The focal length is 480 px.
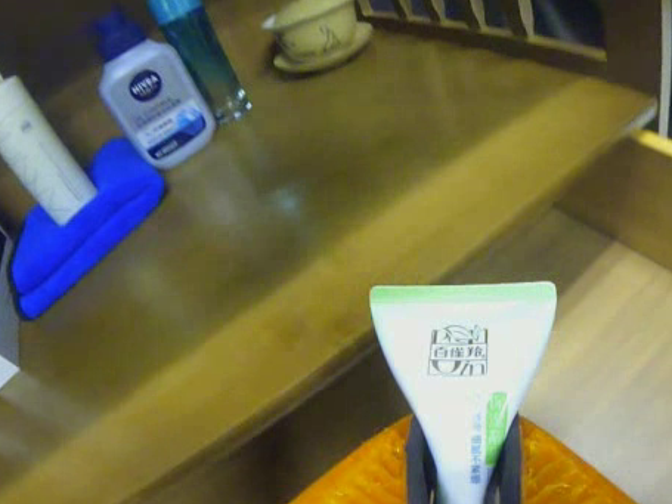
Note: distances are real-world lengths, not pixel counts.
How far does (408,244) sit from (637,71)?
0.547 ft

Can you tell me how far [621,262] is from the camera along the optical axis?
262 mm

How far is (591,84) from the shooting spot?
23.4 centimetres

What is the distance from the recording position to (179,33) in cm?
30.9

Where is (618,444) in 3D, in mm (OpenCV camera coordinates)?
(132, 114, 193)

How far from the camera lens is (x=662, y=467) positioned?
0.566 ft

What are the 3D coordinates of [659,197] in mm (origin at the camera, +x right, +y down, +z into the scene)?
(174, -34, 219)

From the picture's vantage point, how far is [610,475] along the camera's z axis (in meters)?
0.184

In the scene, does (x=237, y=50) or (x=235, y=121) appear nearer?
(x=235, y=121)

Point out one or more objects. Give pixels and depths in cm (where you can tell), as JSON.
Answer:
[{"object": "teal bottle", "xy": [200, 45], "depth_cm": 32.4}, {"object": "white pump bottle", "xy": [19, 124]}, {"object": "saucer", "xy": [327, 61], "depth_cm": 36.1}, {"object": "countertop", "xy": [319, 228], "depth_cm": 23.2}, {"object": "blue cap", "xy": [115, 34], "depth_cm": 27.2}]

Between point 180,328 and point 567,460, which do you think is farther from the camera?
point 180,328

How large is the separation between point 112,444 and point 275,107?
0.940ft

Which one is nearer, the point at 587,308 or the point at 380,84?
the point at 587,308

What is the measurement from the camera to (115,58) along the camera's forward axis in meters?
0.281

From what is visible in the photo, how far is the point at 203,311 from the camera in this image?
0.223 metres

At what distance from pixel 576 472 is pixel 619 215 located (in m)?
0.221

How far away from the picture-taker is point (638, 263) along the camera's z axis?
0.255 metres

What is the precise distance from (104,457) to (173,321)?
8.5 cm
